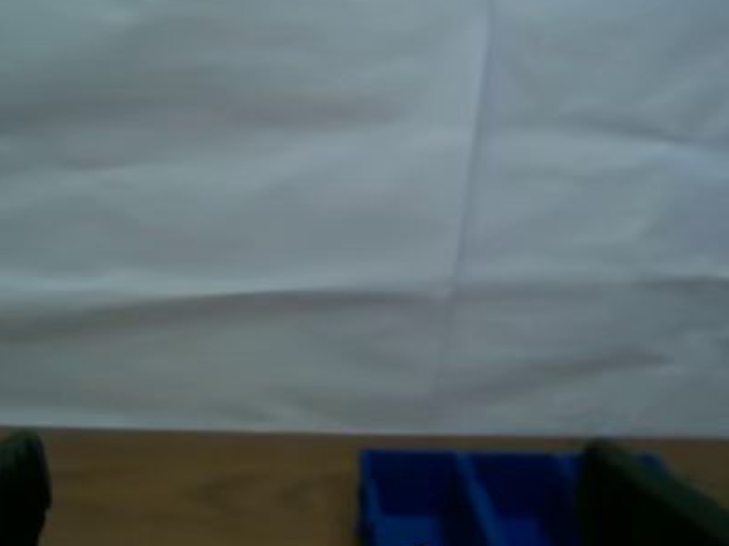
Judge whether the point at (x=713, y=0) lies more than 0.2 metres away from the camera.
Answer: Yes
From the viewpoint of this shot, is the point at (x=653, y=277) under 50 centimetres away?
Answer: No
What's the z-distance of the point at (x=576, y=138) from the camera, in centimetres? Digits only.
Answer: 61
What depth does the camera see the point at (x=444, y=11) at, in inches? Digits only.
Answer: 21
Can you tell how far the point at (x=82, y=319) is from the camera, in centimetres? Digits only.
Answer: 59
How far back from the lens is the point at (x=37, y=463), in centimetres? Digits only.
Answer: 9
